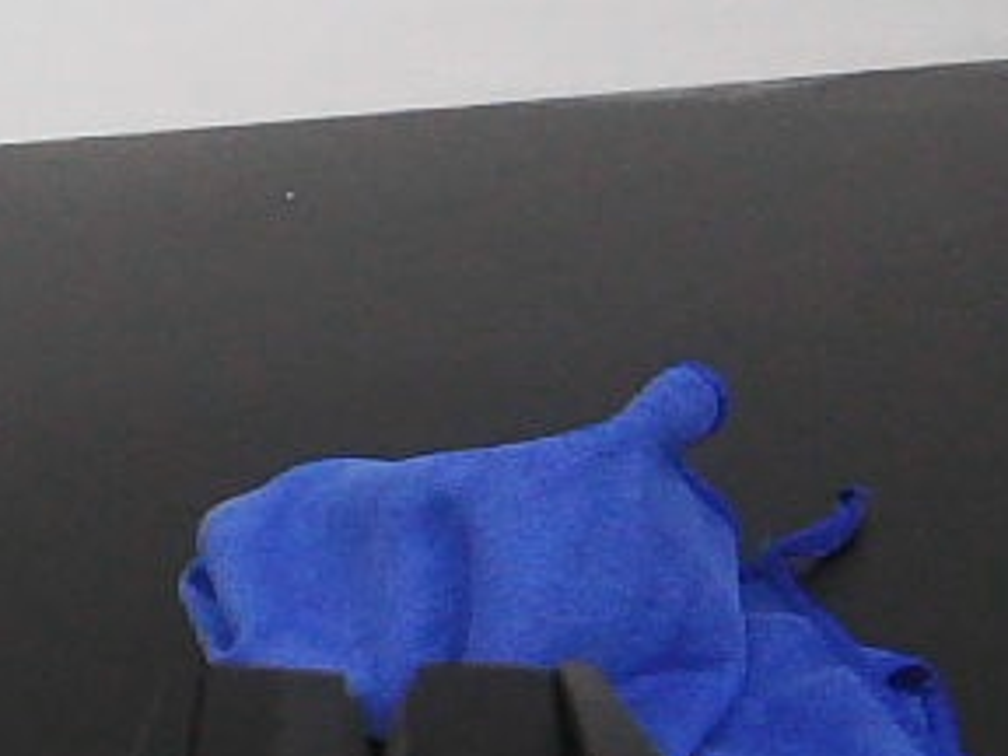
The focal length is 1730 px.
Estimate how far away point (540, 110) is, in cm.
89.9
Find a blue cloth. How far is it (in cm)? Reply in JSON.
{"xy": [561, 547], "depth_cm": 36.4}
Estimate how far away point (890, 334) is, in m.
0.615
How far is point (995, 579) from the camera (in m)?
0.464
